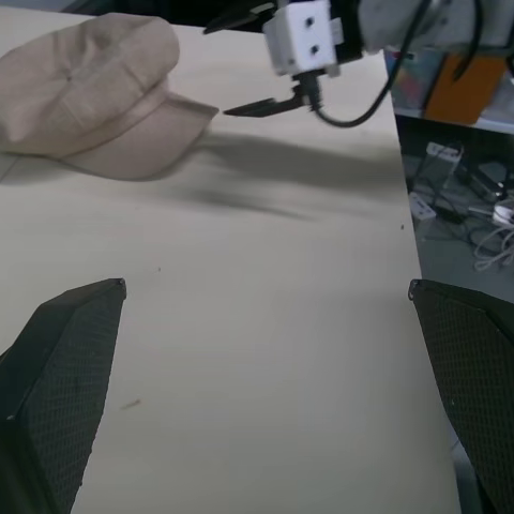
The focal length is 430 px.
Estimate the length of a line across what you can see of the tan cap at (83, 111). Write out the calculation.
Physical size: about 19.6 cm
Edge pixels: (11, 151), (177, 60)
Apparent size = sqrt((177 - 11)^2 + (151 - 60)^2) = 189 px
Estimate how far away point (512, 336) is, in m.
0.068
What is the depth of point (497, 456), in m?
0.071
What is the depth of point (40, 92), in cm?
42.5
